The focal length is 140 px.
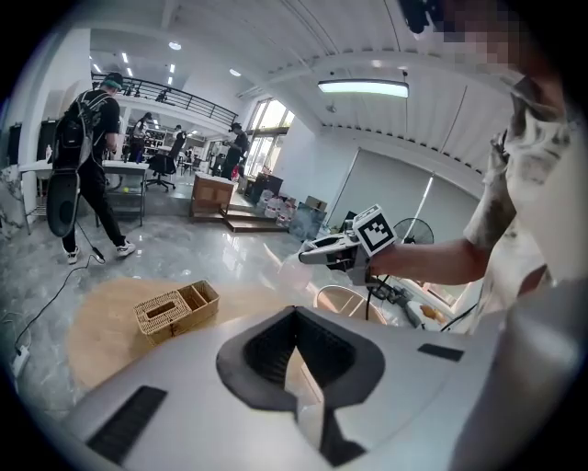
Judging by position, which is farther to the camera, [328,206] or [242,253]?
[328,206]

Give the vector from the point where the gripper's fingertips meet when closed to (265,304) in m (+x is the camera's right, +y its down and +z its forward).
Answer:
(-0.152, 0.305, 0.579)

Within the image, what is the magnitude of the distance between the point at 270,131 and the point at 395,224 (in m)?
5.71

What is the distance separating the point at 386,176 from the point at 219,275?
3.54m

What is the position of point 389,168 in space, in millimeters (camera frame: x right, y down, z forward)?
(2115, -1497, 2530)

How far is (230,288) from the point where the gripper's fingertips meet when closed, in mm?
704

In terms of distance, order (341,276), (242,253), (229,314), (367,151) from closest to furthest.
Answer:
(229,314) < (242,253) < (341,276) < (367,151)

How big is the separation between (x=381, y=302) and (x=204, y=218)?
11.062ft

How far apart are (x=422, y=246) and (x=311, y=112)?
383.5cm

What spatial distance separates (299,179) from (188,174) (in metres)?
4.23

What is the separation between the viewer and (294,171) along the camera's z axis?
150.34 inches

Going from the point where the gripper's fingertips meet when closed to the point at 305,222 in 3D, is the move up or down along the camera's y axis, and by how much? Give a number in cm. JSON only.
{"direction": "up", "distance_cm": 37.8}

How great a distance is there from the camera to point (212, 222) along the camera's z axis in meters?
2.34

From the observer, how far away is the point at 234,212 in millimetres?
2687

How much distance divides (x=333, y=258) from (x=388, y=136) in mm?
3591

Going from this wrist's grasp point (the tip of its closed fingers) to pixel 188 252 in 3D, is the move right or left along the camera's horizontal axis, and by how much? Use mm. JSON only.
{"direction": "left", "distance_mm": 1239}

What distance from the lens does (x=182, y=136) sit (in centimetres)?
187.9

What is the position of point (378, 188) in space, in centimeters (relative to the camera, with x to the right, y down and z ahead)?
(189.1, -107.0, 269.0)

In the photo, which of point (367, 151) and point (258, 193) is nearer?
point (367, 151)

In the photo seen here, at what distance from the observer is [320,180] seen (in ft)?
11.20

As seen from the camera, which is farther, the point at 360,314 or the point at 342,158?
the point at 342,158

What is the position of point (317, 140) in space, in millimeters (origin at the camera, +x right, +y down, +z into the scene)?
(669, -2658, 3355)

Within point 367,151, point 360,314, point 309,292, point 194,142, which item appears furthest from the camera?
point 194,142

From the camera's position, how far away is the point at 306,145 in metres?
3.55

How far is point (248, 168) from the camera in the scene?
5673 millimetres

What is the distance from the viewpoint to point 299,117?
102.95 inches

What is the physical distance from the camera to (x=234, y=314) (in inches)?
22.01
